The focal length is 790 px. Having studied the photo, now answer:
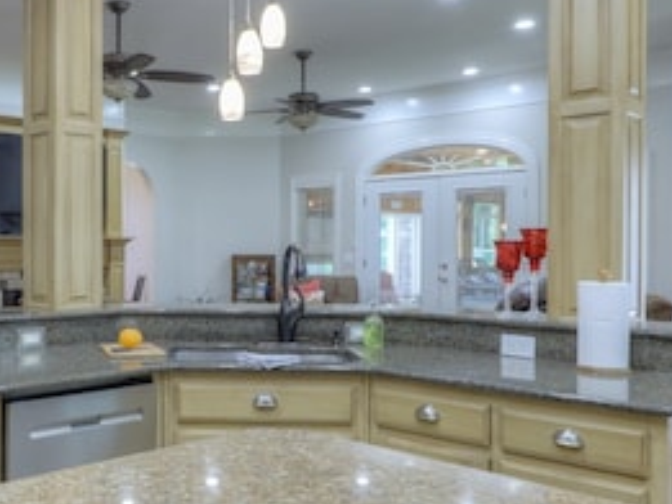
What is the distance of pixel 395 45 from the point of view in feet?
23.0

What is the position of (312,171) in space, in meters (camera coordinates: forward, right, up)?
(10.07, -0.35, 1.01)

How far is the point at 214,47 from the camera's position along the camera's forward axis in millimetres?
6848

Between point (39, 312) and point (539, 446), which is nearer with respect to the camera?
point (539, 446)

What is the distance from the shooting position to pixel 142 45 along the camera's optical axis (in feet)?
21.8

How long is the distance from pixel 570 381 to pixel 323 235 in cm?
745

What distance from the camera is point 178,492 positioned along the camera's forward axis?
4.36 feet

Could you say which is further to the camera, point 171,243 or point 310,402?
point 171,243

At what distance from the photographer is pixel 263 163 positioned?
10339 mm

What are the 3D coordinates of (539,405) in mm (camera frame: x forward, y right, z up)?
(2517, 566, -454)

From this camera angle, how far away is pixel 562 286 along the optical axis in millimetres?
3202

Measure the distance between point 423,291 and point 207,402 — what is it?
6691 millimetres

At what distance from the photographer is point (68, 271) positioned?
10.6ft

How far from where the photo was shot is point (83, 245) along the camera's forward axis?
3305mm

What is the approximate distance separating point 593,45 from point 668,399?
4.51ft

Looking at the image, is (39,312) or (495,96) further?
(495,96)

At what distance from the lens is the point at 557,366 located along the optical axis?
301 cm

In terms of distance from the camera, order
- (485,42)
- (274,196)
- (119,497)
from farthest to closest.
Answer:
(274,196) → (485,42) → (119,497)

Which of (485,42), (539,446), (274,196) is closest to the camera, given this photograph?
(539,446)

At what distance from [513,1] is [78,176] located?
377cm

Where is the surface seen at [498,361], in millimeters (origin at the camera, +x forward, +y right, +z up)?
(3073, 553, -401)

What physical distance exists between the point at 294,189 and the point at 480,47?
3.52m

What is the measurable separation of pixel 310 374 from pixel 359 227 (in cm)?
685
